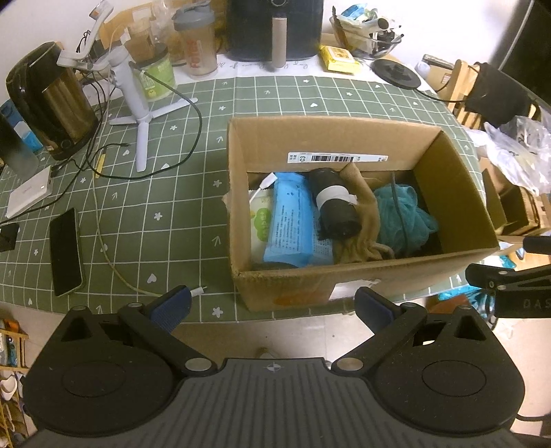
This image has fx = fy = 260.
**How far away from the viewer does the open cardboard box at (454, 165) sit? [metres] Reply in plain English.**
Close to 0.241 meters.

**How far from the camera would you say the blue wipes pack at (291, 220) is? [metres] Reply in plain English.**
0.275 meters from the camera.

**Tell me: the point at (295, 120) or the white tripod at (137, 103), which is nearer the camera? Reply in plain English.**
The point at (295, 120) is the nearer one.

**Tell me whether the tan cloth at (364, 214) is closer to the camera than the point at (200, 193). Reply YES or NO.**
YES

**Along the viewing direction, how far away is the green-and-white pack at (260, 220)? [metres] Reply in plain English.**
0.286 meters.

